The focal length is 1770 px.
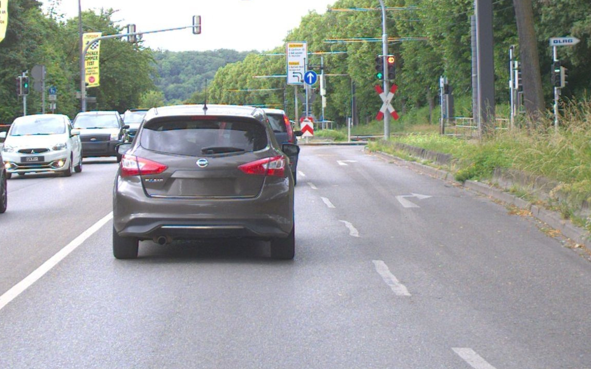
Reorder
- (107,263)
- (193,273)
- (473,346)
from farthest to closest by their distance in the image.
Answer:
(107,263), (193,273), (473,346)

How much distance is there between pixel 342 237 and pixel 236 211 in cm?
436

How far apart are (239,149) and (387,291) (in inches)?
103

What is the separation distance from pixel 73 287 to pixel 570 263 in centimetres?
523

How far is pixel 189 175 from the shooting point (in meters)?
16.3

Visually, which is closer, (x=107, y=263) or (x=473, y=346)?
(x=473, y=346)

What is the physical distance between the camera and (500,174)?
3392 centimetres

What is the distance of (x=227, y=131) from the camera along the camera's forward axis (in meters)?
16.7

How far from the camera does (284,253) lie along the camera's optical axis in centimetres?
1677

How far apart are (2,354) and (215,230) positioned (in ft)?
18.4

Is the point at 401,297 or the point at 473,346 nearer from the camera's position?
the point at 473,346

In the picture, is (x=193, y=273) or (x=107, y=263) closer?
(x=193, y=273)

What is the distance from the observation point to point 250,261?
17.1 m

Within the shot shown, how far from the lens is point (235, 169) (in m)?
16.3

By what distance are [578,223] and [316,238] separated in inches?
132

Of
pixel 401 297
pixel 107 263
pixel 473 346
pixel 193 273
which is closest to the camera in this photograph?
pixel 473 346

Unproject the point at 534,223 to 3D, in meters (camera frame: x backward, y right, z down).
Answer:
(-23.19, 3.12, 0.50)

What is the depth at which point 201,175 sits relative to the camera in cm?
1630

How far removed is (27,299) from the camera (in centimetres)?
1382

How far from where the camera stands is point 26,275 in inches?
621

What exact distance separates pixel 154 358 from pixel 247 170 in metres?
5.92

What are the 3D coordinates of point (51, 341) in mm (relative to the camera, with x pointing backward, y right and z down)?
(-11360, -1567, 1002)

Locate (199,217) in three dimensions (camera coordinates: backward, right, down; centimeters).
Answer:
(-1620, -88, 29)
